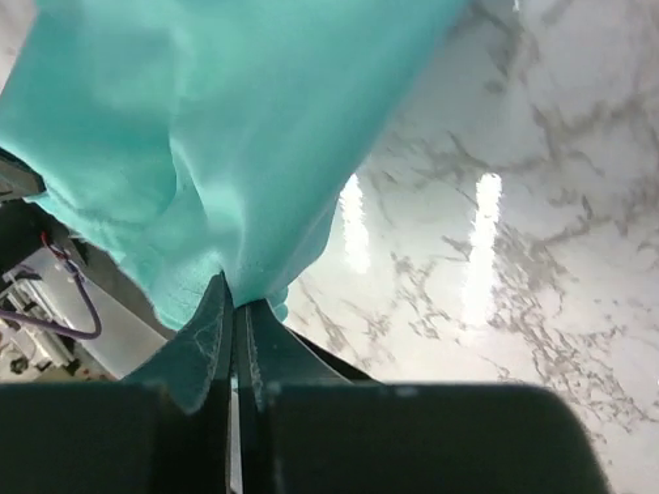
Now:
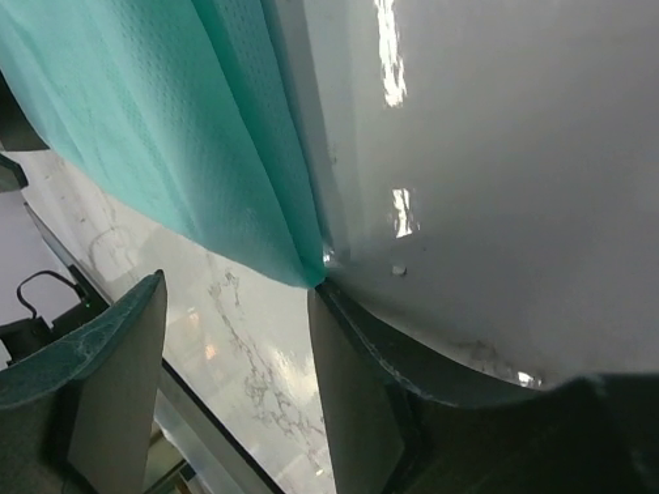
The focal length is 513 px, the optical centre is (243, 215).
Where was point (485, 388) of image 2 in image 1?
on the gripper
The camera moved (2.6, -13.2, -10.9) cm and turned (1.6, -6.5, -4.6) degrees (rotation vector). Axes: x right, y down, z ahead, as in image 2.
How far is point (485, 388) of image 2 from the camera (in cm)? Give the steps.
In image 1: it moves with the camera, so can't triangulate
Depth ≈ 6.9 cm
